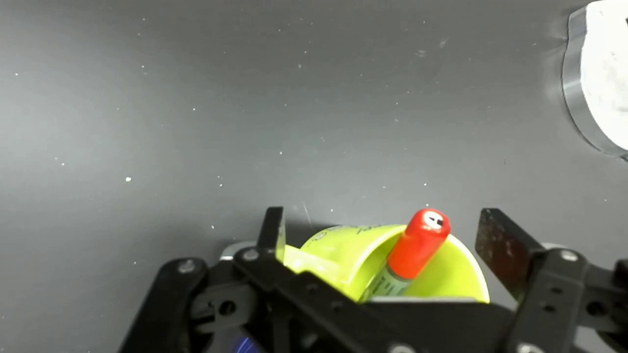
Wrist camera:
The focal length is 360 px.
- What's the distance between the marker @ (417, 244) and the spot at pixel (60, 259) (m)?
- About 0.201 meters apart.
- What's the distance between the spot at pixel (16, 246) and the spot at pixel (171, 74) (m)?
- About 0.137 meters apart.
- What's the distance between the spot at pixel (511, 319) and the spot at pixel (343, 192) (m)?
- About 0.200 meters apart.
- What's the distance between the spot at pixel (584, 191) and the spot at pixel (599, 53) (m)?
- About 0.145 meters apart.
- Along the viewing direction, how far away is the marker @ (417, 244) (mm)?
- Roughly 167 millimeters from the viewpoint.
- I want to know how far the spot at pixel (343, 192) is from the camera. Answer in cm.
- Around 27.6 centimeters.
